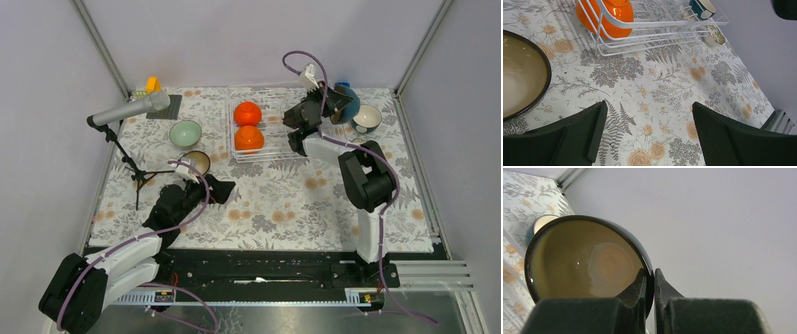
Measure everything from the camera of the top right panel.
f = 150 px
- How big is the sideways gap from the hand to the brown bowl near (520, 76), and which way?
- 16.8cm left
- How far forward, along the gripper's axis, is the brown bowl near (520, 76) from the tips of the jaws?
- 5.0cm
